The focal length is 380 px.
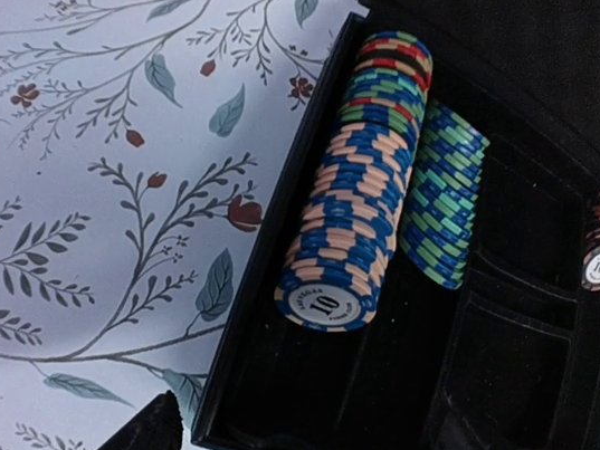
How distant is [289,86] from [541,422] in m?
0.24

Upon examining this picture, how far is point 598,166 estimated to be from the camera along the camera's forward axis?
0.20 meters

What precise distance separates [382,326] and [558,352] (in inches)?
5.15

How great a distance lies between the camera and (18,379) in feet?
0.41

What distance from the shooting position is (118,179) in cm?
15.6

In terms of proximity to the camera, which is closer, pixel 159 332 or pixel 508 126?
pixel 159 332

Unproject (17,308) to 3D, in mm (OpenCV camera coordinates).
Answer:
(-122, 36, 131)

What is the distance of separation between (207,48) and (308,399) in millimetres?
174

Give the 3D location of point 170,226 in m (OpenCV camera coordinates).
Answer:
(-0.056, 0.001, 0.158)

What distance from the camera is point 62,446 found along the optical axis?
0.408 feet

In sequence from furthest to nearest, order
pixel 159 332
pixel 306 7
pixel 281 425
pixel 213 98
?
1. pixel 306 7
2. pixel 213 98
3. pixel 159 332
4. pixel 281 425

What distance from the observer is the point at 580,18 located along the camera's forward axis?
5.69 inches

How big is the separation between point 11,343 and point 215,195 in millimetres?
115

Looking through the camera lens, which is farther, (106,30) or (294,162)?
(106,30)

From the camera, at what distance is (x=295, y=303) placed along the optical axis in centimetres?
14.0

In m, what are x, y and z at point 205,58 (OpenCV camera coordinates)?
(-0.049, -0.085, 0.179)

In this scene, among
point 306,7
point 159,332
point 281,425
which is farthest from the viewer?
point 306,7

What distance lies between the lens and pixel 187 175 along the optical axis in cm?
16.5

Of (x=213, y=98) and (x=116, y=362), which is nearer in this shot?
(x=116, y=362)

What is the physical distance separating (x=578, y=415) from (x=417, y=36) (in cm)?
25.6

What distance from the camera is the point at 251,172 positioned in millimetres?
174

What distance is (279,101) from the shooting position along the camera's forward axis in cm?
18.5

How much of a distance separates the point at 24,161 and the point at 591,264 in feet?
1.08
